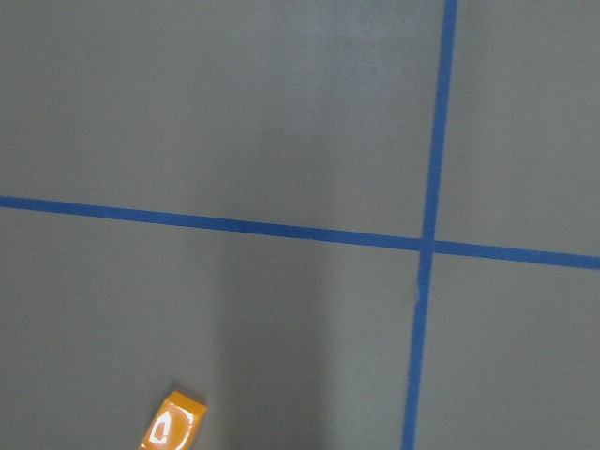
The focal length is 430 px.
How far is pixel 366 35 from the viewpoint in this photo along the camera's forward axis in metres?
0.343

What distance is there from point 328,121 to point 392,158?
0.193 feet

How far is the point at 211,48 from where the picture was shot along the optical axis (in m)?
0.357

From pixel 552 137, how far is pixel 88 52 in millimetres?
383

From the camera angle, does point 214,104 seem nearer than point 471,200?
No

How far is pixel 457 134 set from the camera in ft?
1.100

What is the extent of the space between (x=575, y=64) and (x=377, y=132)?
15.5cm

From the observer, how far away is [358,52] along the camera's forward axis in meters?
0.344

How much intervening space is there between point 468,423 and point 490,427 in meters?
0.017

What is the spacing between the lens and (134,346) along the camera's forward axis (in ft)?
1.194

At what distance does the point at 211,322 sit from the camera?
35.7 cm

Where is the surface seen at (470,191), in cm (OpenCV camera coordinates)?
(13.0, -2.5, 33.4)

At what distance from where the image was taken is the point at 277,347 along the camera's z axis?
35.1cm

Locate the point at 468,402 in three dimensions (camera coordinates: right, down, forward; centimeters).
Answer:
(12.9, 13.8, 33.4)

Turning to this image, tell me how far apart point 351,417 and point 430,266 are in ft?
0.444

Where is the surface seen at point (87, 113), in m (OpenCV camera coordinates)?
(-0.182, -0.094, 0.369)

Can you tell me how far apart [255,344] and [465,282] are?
173 mm

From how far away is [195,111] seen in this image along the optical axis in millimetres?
359

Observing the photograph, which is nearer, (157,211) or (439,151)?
(439,151)

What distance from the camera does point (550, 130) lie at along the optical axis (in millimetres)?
328
